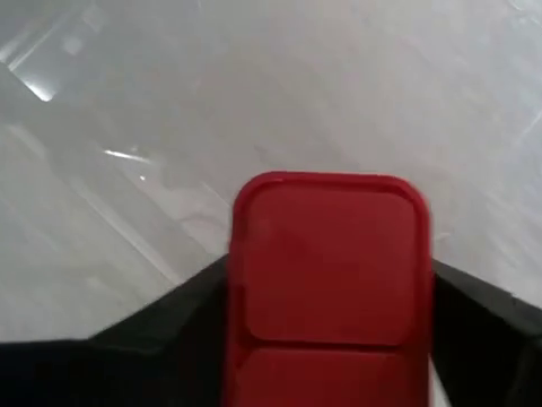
Q: How far from the camera would you say the surface at (x=486, y=139) is, in centimeters? A rough figure will do. Don't use digits.
A: seventeen centimetres
Q: Measure how much further back the surface at (x=23, y=171) is relative to the red lid @ (x=329, y=260). [centimeters] A rough figure will do. Don't use digits.
A: ten centimetres
Q: Compute the depth of the surface at (x=385, y=61) in camera coordinates. [centimeters] A rough figure will do. Don't use digits.
A: eighteen centimetres
Q: Checking: how far is the surface at (x=23, y=171) from the red lid @ (x=329, y=260), in centimeters? A rough figure will do. Don't use digits.
A: seventeen centimetres
